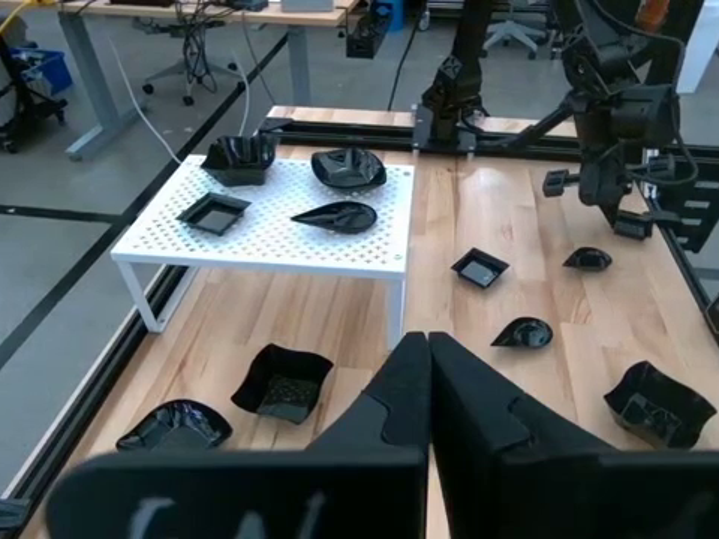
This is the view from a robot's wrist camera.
The black square-ish plate at pixel (280, 390) less wide than 11 cm? True or false? True
Taking depth into account, what's the distance between the small black plate at pixel (210, 216) and the glossy black polygonal mini plate at pixel (659, 409)? In cm, please. About 53.1 cm.
Kindly provide the distance between the glossy black dish at pixel (346, 217) and the black square-ish plate at pixel (280, 390). In cm, please. It comes to 20.2 cm.
Estimate how far from the lens the glossy black dish at pixel (346, 217) is. In cm, please. That's 53.9 cm.
